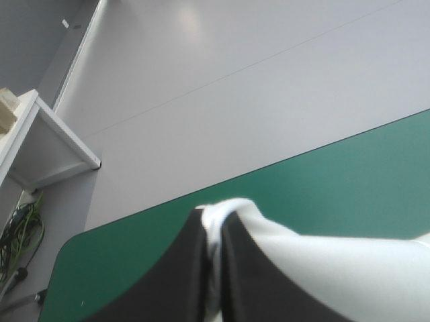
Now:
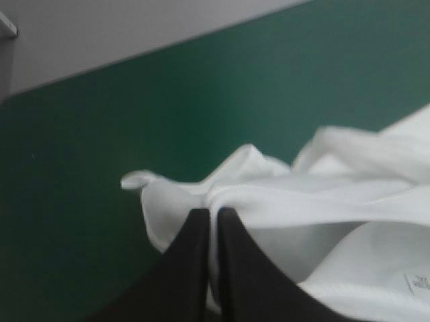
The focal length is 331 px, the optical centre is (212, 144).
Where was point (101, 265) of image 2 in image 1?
out of view
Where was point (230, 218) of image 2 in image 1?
on the gripper
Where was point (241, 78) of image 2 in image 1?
[295, 209]
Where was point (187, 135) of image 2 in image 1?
hidden
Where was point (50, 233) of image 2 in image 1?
out of view
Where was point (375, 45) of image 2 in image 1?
out of view
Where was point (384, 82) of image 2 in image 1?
out of view
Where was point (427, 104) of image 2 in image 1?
out of view
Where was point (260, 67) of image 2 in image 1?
[315, 197]
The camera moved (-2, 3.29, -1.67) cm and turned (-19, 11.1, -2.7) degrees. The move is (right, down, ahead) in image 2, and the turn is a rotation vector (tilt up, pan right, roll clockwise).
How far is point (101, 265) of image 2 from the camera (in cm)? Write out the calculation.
Same point in image 1: out of view, so can't triangulate
Estimated depth ≈ 39.7 cm
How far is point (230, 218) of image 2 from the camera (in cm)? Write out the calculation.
Same point in image 1: it moves with the camera, so can't triangulate
Estimated depth ≈ 10.6 cm
